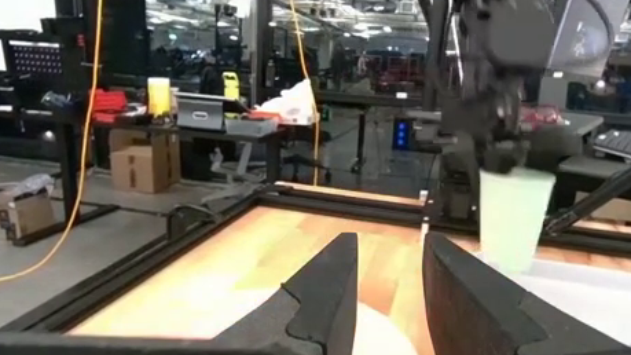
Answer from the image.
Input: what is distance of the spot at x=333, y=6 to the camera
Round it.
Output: Maybe 3.4 meters.
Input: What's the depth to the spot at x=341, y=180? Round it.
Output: Roughly 3.6 meters from the viewpoint.
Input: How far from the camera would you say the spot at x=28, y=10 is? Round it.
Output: Estimated at 3.2 meters.
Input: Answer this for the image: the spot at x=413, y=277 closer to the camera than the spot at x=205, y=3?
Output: Yes
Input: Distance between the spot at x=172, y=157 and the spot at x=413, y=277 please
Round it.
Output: Around 3.1 meters.
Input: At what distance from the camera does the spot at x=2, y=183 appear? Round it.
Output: Around 3.3 meters.
